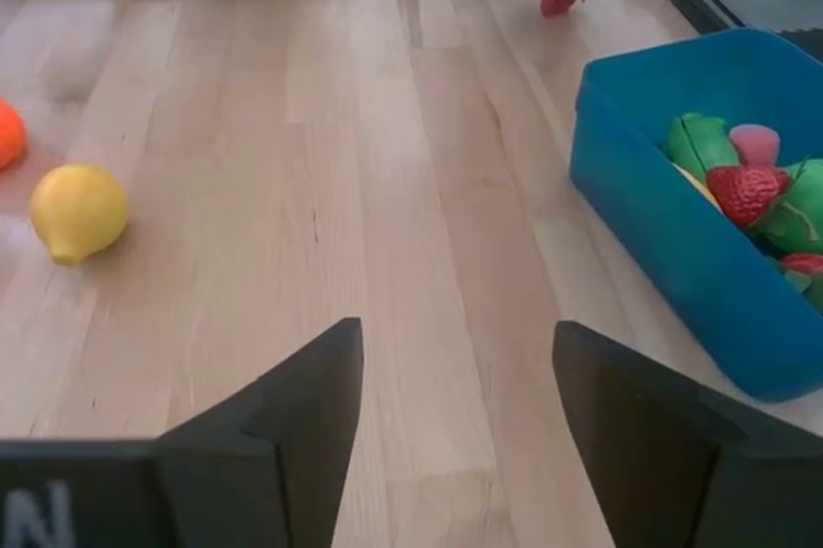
Turning the image 90 degrees counterclockwise, in which half would the blue tupperware land, bottom or top?
(A) bottom
(B) top
Answer:
(B)
Which has less clearance from the photo's bottom edge, the blue tupperware or the strawberry at (746, 184)?
(A) the blue tupperware
(B) the strawberry
Answer:
(B)
A horizontal line sweeps down the photo from the top edge. Which of the strawberry at (746, 184) or the blue tupperware does it touch first?
(A) the blue tupperware
(B) the strawberry
Answer:
(A)
Going by the picture, should the strawberry at (746, 184) be shifted left or right to make it more off-centre?
(A) right
(B) left
Answer:
(A)
